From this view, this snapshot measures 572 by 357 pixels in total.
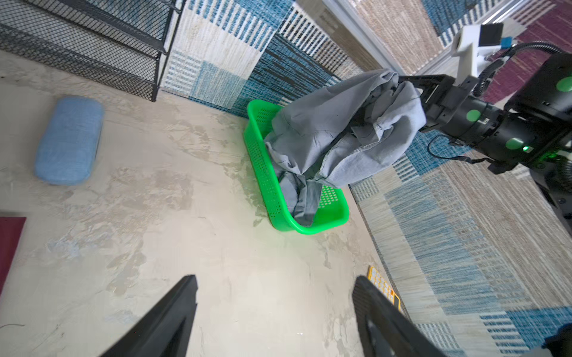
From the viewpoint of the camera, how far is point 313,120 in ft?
1.268

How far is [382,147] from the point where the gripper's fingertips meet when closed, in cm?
30.0

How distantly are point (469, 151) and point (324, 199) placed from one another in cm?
47.2

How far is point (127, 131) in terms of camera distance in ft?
1.331

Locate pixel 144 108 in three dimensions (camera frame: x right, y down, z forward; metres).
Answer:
(-0.295, -0.137, 0.457)

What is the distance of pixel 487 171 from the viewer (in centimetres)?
59.2

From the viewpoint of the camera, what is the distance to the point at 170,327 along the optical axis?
72 mm

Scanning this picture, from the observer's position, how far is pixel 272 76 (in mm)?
603

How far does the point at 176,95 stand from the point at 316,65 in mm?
416

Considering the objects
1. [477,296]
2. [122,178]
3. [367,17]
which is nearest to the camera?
[122,178]

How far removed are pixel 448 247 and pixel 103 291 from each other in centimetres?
88.1

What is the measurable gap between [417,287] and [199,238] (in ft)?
2.490

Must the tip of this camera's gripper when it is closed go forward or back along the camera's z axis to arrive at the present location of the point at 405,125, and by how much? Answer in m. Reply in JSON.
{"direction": "forward", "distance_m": 0.193}

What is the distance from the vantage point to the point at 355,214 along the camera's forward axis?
0.790 meters

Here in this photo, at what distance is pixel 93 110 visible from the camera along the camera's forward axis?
353 millimetres

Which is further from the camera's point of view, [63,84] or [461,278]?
[461,278]

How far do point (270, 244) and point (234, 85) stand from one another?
43.0cm

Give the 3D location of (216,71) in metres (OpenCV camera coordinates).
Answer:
(-0.157, -0.255, 0.542)

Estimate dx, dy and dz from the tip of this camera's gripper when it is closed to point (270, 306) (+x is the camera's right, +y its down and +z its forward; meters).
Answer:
(-0.008, 0.203, 0.311)

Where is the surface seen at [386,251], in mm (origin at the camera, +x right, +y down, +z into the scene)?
(439, 291, 782)

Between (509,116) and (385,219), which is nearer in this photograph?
(509,116)

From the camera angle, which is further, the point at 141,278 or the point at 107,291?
the point at 141,278

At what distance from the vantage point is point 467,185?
620 mm

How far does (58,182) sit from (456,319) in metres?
1.018

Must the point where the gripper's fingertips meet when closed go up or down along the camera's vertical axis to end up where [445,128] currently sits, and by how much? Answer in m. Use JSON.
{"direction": "up", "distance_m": 0.112}

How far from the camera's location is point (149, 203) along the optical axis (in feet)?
1.201

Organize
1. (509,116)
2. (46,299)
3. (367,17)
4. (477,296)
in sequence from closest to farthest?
(46,299) < (509,116) < (367,17) < (477,296)
